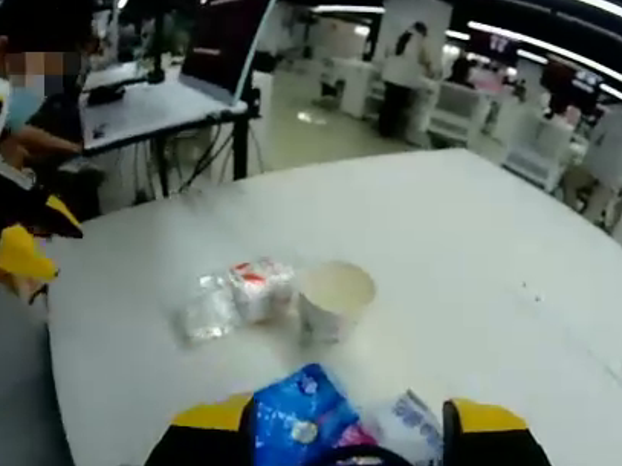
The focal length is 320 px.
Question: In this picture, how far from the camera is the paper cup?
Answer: Approx. 28.2 cm.

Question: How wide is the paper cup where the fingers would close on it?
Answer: Approx. 6.1 cm.

